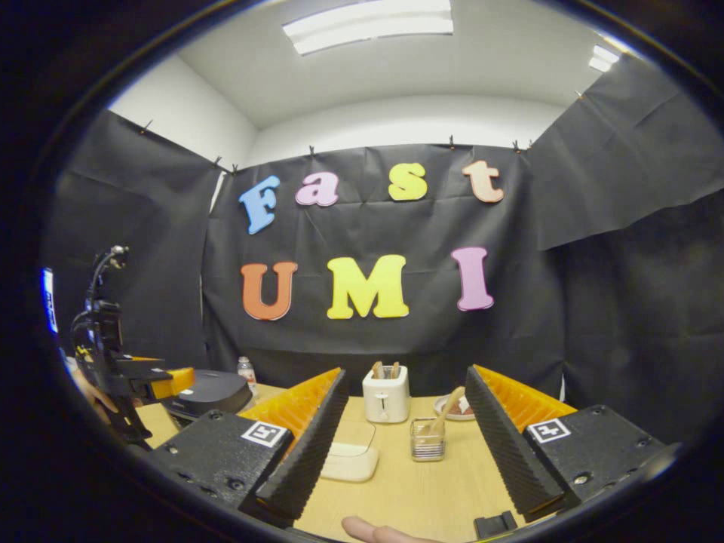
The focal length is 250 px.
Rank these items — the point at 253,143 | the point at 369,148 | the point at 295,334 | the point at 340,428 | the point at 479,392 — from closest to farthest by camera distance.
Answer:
the point at 479,392
the point at 340,428
the point at 295,334
the point at 369,148
the point at 253,143

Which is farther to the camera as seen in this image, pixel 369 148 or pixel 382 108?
pixel 382 108

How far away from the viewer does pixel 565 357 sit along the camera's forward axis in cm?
71.8

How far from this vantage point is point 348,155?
3.839 ft

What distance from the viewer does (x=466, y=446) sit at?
1.270 ft

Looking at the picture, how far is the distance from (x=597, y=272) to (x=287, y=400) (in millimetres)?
1020

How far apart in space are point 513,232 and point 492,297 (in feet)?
1.16

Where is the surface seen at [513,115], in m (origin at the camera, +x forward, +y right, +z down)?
(1.382, 1.255, -1.605)

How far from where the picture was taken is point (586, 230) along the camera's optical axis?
594mm

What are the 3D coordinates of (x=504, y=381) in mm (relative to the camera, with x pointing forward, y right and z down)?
(106, 78, 71)

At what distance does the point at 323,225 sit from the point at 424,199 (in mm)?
492

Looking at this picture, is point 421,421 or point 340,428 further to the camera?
point 340,428

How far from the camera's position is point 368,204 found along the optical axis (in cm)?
110.2

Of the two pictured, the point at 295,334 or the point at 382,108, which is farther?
the point at 382,108

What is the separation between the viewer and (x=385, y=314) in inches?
38.77

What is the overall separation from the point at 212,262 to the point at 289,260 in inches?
18.35

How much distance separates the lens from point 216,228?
1159mm

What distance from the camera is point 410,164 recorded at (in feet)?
3.61

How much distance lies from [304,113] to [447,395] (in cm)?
275.2

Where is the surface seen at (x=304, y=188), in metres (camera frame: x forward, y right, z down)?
(1.167, -0.311, -0.480)

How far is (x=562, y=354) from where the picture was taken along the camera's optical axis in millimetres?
736

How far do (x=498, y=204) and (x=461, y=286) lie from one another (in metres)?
0.49

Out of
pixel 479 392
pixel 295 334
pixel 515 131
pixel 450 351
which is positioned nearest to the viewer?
pixel 479 392
